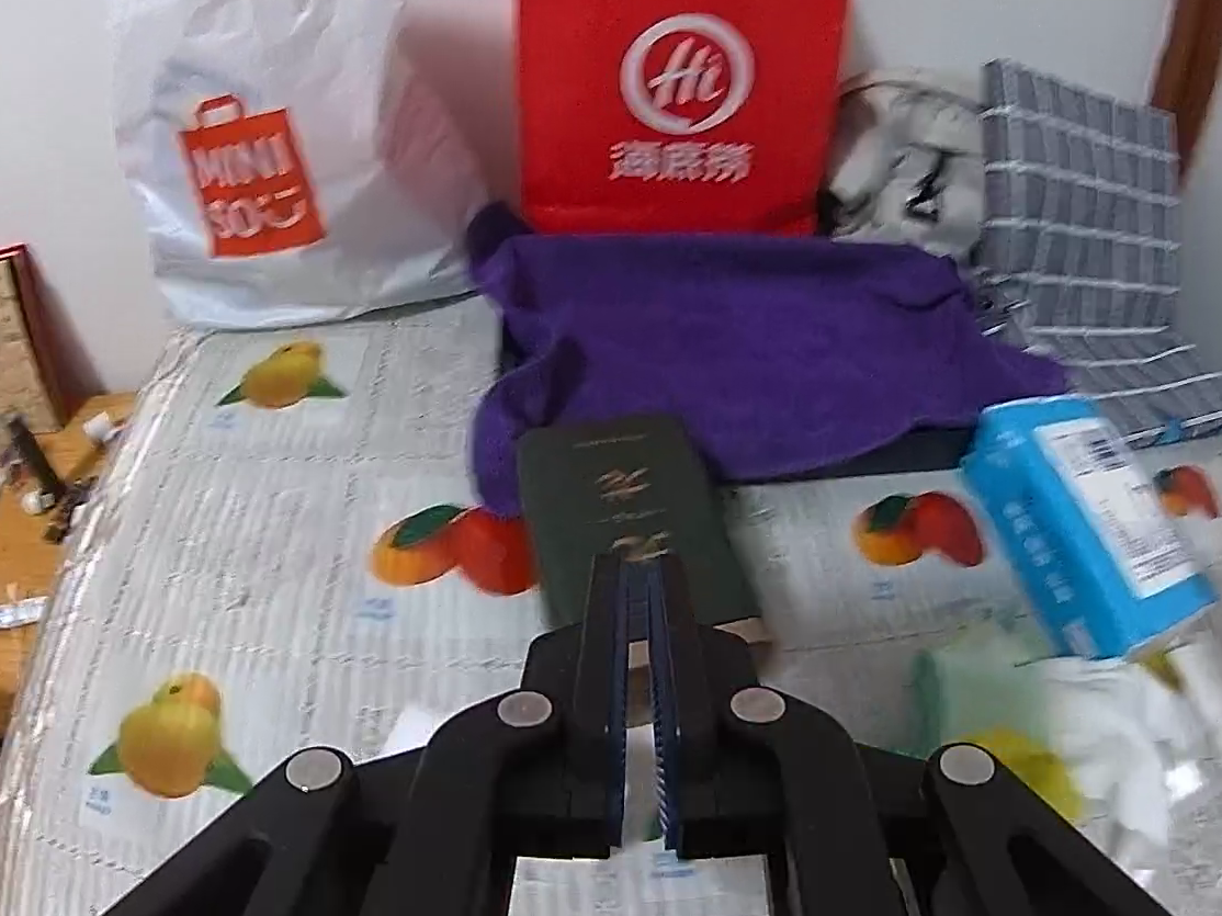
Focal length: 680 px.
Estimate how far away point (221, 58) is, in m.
0.277
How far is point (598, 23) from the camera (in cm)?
38.5
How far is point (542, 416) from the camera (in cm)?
36.5
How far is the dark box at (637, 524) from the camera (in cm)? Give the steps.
True span ≈ 7.8 cm
Endpoints: (530, 545), (724, 508)
Span in the image = √((724 − 530)² + (545 − 508)²) = 197 px
Depth = focal length × true span ÷ span in the image = 680 × 7.8 ÷ 197 = 26.9 cm
